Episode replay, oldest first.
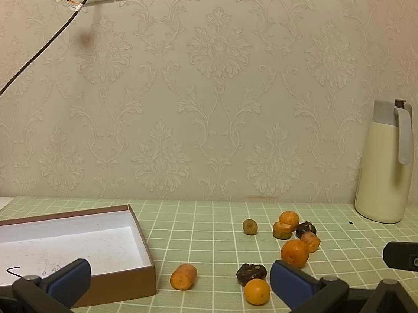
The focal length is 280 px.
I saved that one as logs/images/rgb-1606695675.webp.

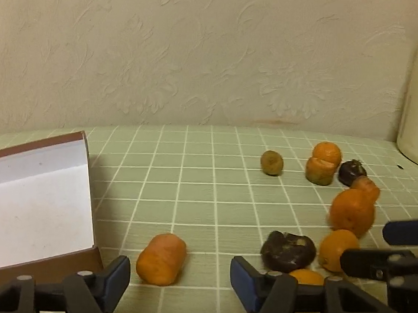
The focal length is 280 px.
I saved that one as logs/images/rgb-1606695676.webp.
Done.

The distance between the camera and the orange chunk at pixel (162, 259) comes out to 17.8 cm.
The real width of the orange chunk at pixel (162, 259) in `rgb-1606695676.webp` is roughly 3.0 cm.
